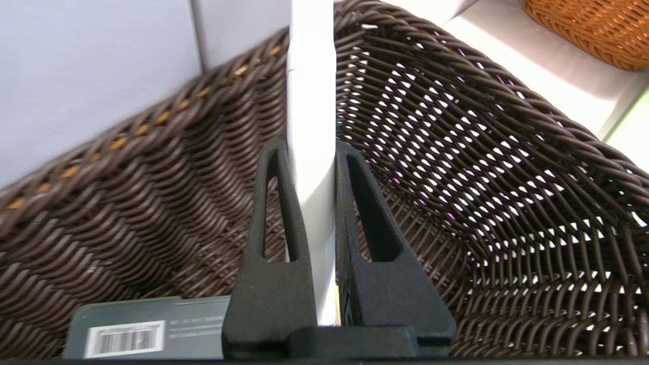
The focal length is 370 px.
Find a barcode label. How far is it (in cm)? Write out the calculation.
Location: (146, 334)
Endpoints: (86, 343), (164, 336)
Size in the image = sqrt((164 - 86)^2 + (343 - 336)^2) = 78 px
True size: about 3.6 cm
Depth = focal length * true size / size in the image = 370 * 3.6 / 78 = 17.1 cm
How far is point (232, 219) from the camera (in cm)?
23.2
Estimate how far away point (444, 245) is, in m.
0.23
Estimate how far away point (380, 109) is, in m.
0.23
